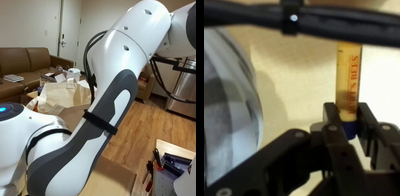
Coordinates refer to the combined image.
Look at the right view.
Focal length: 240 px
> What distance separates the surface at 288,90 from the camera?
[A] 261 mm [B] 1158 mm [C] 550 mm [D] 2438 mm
[A] 261 mm
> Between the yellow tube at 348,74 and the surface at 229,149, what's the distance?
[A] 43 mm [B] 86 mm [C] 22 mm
[B] 86 mm
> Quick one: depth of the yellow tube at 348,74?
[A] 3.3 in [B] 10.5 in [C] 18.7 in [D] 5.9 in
[D] 5.9 in
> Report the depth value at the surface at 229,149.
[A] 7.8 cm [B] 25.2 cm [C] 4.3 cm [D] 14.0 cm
[D] 14.0 cm
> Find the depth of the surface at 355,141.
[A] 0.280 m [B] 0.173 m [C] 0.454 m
[A] 0.280 m
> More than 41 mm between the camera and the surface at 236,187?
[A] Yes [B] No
[A] Yes
